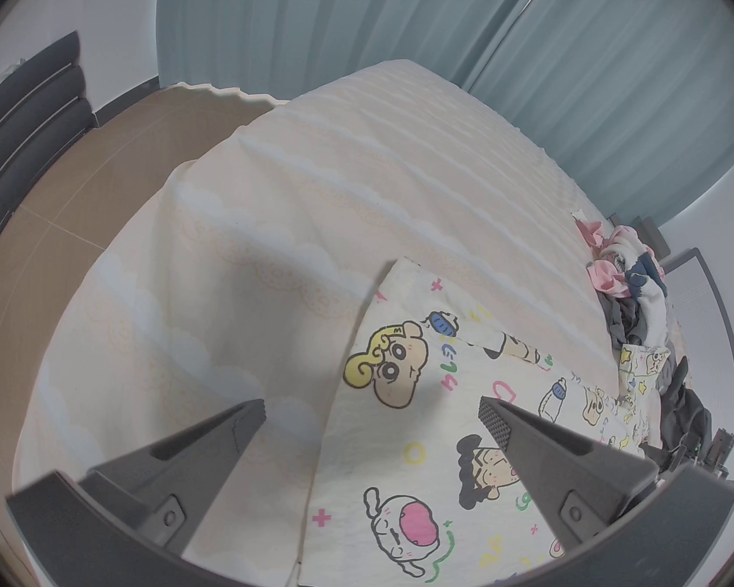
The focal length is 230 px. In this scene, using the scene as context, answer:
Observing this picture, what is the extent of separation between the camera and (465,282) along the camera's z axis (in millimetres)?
164

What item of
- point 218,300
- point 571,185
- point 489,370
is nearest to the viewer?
point 218,300

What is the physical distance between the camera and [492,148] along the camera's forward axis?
14.13 inches

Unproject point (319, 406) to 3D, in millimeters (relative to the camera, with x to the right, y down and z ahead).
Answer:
(-22, 52, 97)

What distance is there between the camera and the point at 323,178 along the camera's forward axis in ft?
0.53

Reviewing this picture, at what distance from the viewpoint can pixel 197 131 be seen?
2.337ft

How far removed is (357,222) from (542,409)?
0.20 meters

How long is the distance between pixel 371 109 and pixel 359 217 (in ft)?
0.71

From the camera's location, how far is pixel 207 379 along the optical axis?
85 millimetres

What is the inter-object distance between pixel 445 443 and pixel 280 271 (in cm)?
12.8

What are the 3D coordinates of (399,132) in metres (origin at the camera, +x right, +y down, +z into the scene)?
(0.039, -0.199, 0.243)

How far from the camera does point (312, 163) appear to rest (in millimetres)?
167

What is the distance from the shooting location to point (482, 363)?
0.440ft

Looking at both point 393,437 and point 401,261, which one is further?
point 401,261

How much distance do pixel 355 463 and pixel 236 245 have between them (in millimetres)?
127

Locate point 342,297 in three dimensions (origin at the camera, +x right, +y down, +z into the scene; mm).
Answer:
(-14, 2, 125)

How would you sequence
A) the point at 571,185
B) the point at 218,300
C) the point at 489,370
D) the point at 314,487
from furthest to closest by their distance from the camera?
1. the point at 571,185
2. the point at 489,370
3. the point at 218,300
4. the point at 314,487

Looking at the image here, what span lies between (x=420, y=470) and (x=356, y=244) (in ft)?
0.44

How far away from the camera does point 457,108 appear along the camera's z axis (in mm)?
423

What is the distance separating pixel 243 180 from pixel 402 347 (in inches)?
6.05

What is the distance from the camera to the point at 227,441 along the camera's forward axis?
64 millimetres

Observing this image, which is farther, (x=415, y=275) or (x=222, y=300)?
(x=415, y=275)

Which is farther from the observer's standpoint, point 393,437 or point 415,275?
point 415,275
